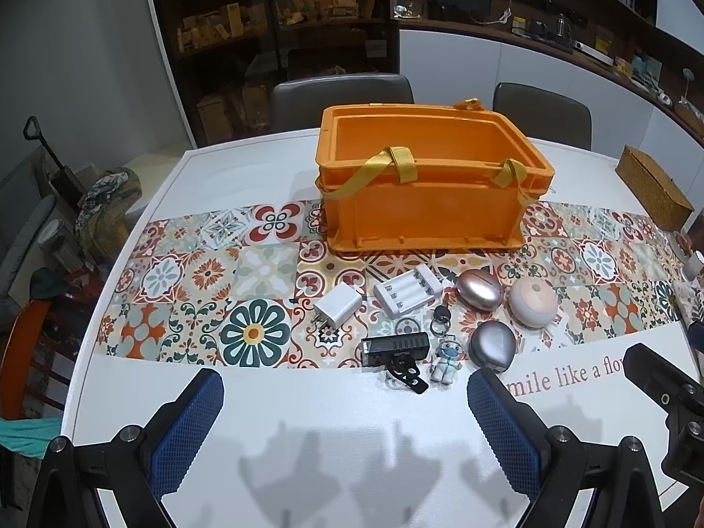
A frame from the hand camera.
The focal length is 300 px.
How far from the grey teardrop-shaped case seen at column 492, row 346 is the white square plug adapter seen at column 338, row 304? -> 18.1cm
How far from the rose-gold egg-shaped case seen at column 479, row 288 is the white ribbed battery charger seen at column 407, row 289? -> 8.9cm
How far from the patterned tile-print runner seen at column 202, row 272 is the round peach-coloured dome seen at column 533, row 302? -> 45.9cm
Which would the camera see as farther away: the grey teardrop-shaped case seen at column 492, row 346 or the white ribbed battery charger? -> the white ribbed battery charger
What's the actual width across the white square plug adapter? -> 5.3cm
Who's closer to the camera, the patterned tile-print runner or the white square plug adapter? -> the white square plug adapter
